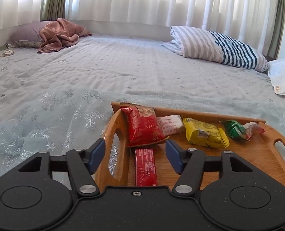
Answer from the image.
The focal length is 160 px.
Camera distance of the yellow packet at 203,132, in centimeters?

Its depth is about 24.8 cm.

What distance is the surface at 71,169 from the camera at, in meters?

Depth: 0.076 m.

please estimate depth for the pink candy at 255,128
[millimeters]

Somewhere near 284 mm.

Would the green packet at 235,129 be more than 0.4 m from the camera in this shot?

Nope

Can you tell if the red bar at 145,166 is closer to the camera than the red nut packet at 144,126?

Yep

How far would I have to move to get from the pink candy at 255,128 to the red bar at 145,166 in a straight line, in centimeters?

Around 25.2 cm, point to point.

